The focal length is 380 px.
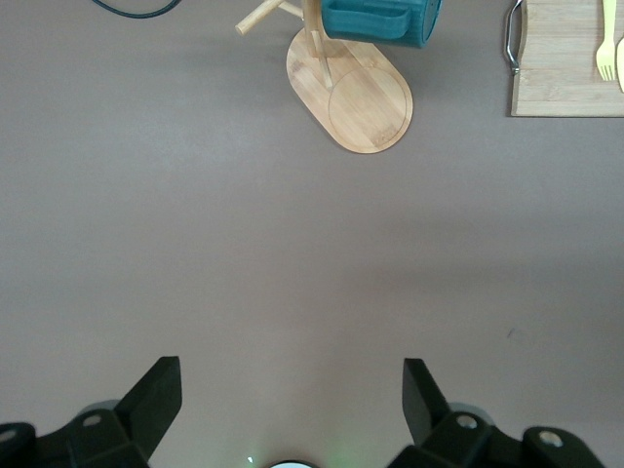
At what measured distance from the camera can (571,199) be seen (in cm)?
60.7

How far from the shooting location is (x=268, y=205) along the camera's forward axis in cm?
61.3

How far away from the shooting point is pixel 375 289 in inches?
24.99

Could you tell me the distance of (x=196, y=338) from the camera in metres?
0.653

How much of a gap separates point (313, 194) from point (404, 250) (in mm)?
175

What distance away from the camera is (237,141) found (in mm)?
596

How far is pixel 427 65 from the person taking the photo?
574 millimetres

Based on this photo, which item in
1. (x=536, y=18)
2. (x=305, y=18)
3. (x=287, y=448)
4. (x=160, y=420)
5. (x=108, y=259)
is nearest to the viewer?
(x=160, y=420)

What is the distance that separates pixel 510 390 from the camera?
0.664m

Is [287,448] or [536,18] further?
[287,448]

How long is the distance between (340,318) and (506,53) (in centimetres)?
49.1

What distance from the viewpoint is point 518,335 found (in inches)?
25.45

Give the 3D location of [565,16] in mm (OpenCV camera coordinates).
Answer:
(364, -322, 545)

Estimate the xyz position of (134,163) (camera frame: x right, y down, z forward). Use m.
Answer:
(-0.290, -0.120, 0.603)

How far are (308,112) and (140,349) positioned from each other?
0.494 metres

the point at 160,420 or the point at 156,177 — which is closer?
the point at 160,420

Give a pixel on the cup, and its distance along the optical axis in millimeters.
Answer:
[375, 21], 330 millimeters

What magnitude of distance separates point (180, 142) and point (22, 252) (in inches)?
12.98
